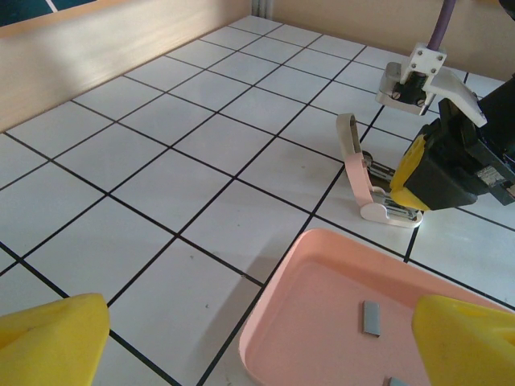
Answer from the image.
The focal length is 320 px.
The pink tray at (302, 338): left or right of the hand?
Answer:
right
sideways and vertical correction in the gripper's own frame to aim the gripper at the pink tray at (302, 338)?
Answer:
3.5 cm right, then 13.9 cm down
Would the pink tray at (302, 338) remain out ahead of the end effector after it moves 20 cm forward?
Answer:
no
